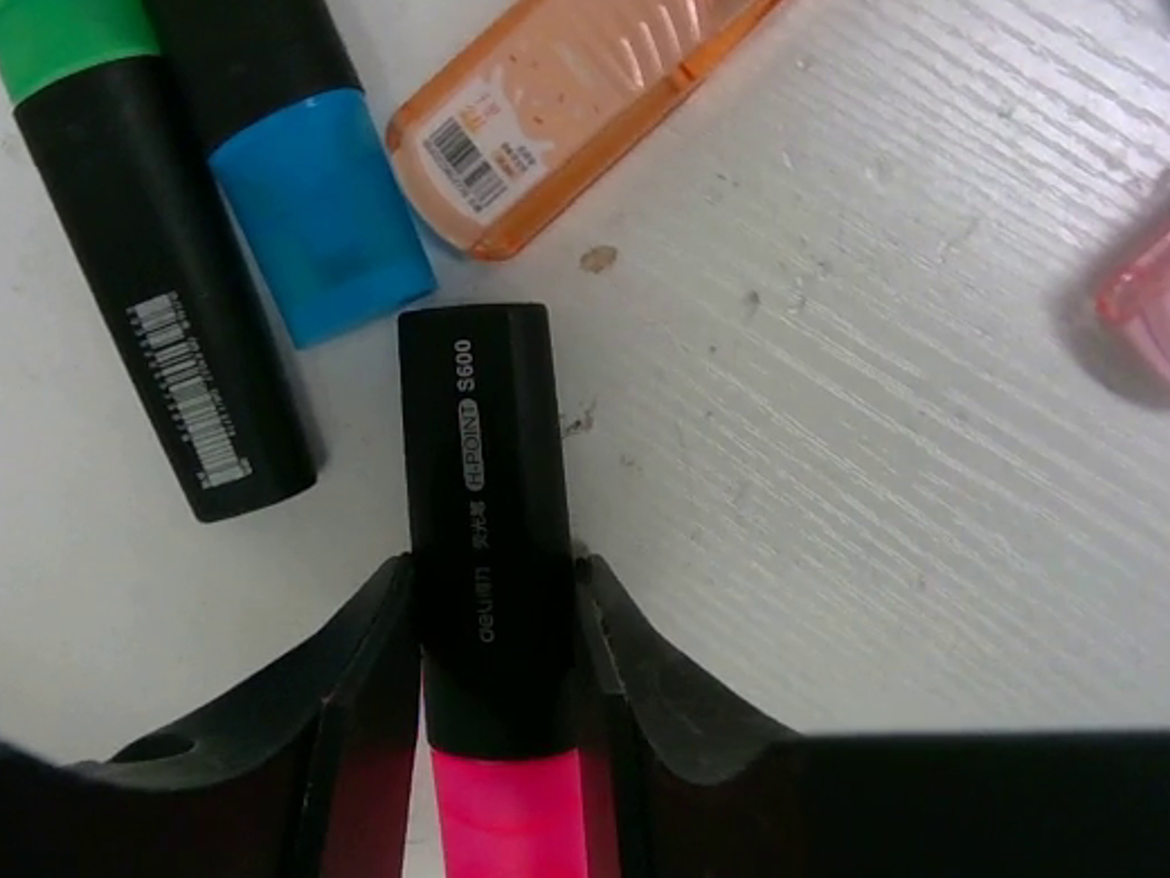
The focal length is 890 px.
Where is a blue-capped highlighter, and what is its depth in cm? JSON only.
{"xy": [255, 55], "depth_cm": 12.7}
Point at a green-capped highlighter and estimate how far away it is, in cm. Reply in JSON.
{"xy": [102, 118], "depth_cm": 13.4}
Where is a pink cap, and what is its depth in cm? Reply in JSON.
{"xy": [511, 816], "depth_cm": 14.2}
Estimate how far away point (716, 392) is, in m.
0.14
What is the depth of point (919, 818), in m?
0.03
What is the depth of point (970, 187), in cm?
12.6
